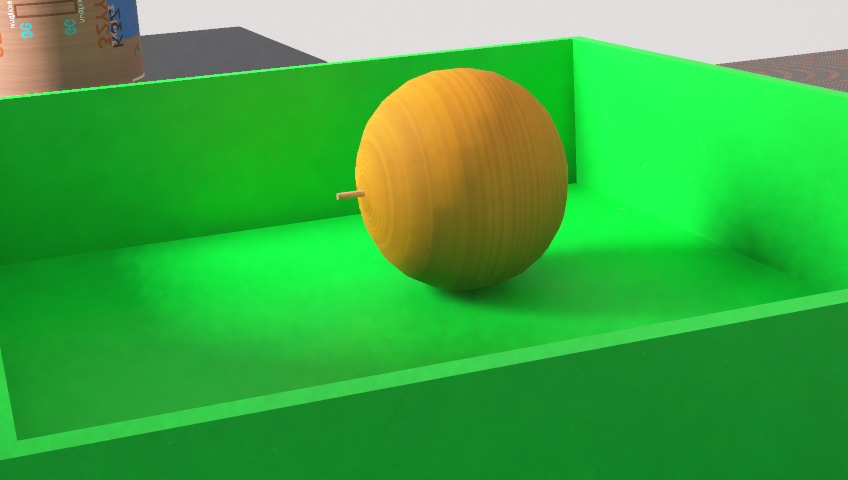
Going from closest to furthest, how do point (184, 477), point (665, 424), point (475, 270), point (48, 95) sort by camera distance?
1. point (184, 477)
2. point (665, 424)
3. point (475, 270)
4. point (48, 95)

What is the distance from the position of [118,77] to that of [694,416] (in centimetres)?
47.6

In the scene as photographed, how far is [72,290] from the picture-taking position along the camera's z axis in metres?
0.549

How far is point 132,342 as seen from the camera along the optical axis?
1.582 feet

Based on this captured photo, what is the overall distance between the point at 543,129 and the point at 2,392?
0.933 feet

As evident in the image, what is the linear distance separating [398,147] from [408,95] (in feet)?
0.075

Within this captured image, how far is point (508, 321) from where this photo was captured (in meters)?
0.481

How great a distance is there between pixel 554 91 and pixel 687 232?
11.9 cm

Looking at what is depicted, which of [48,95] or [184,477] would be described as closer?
[184,477]

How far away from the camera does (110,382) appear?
0.445 m

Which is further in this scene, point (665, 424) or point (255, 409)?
point (665, 424)

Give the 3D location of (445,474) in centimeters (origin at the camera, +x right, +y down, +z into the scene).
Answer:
(0.4, 4.1, 23.8)

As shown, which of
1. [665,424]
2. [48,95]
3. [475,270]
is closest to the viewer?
[665,424]

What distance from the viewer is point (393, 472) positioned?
9.23 inches

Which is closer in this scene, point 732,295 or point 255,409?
point 255,409

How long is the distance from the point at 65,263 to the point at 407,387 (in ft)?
1.275

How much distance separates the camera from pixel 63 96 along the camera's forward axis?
1.916 ft

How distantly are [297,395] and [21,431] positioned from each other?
0.208 metres

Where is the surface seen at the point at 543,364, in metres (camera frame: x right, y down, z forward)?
(0.021, 0.022, 0.240)

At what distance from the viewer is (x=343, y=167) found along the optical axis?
0.635 metres

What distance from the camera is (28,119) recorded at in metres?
0.581

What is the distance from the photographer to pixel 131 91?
0.594 metres

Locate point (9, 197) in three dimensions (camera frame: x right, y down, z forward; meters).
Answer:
(-0.179, -0.018, 0.586)
